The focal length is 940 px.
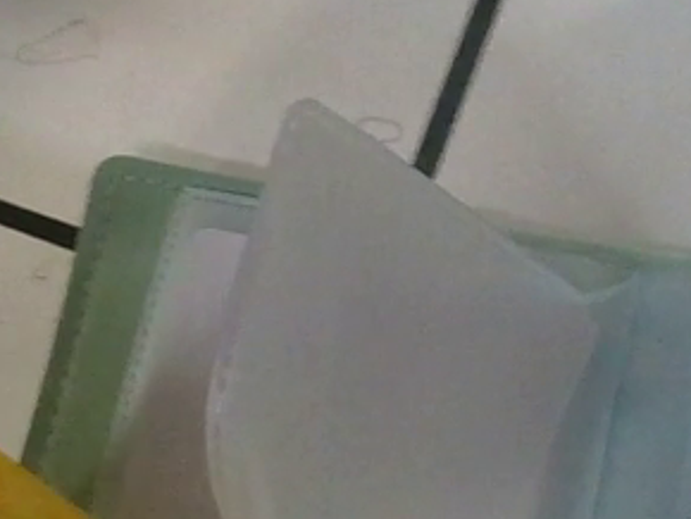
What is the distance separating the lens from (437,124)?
13.8 centimetres

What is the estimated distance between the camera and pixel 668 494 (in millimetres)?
118

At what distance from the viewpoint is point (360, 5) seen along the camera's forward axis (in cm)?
14.6

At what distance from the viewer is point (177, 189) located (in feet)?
0.475

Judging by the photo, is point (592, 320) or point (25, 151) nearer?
point (592, 320)

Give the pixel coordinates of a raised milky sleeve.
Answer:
[380,394]

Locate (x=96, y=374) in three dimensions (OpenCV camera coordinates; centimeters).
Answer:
(-3.8, 1.8, 14.0)

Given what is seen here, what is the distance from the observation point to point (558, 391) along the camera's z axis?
4.72 inches

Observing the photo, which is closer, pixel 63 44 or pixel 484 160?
pixel 484 160

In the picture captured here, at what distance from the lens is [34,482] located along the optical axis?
0.115 metres

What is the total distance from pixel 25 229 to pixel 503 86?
77 mm

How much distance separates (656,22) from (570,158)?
0.87 inches

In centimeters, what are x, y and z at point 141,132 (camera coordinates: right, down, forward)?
(-3.2, -2.0, 14.9)

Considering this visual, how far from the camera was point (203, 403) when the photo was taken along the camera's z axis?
134 millimetres

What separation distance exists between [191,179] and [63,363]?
3.5cm

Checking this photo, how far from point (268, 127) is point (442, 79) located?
27 millimetres

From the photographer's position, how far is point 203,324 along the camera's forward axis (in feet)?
0.455
